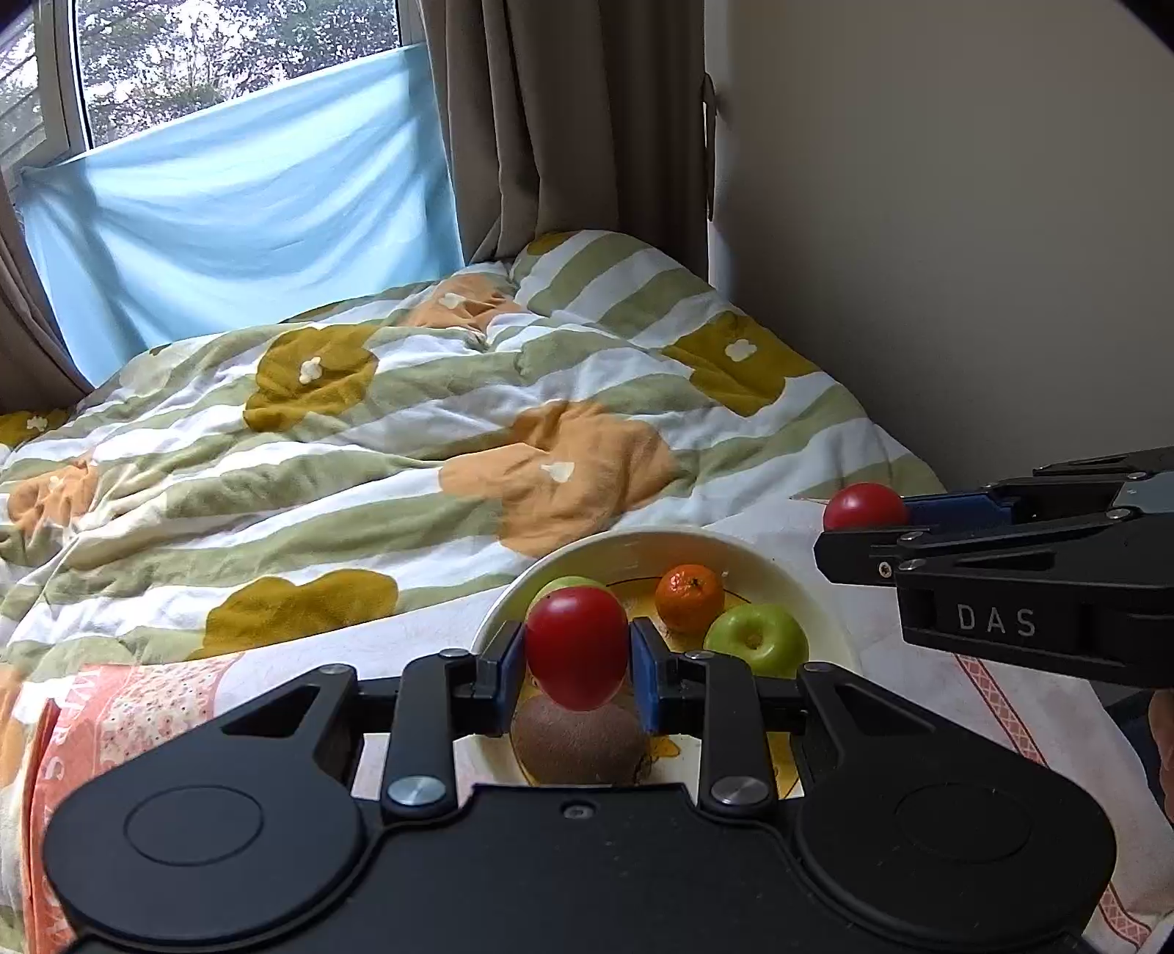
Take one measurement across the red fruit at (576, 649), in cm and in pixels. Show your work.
Physical span: about 3.6 cm
Edges: (576, 585), (576, 711)
Span in pixels = 711 - 585 = 126 px
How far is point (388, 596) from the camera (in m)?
0.545
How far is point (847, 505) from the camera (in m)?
0.176
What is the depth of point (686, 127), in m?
1.035
